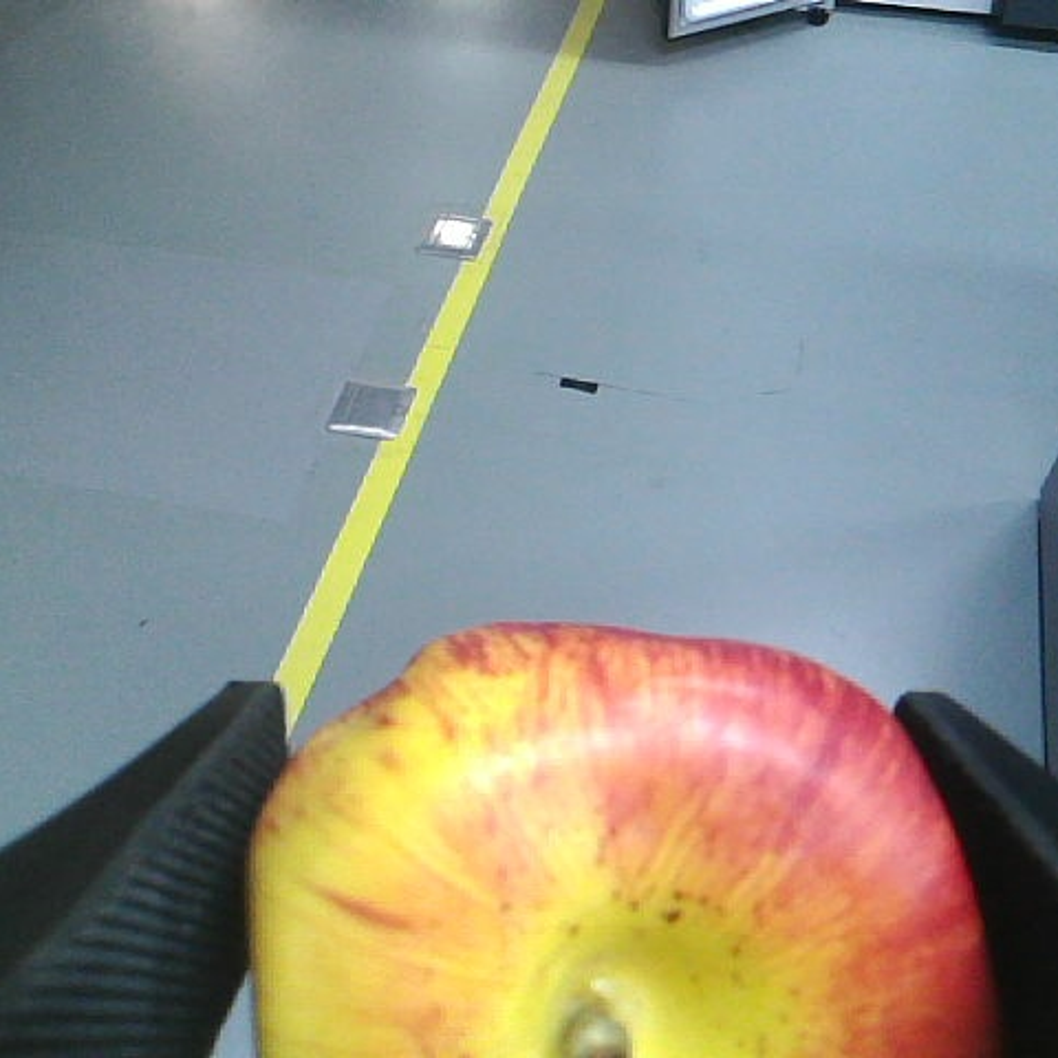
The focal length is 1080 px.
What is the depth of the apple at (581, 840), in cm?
10.0
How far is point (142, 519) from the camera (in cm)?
163.1
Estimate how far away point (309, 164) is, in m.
2.179
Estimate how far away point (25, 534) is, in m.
1.617
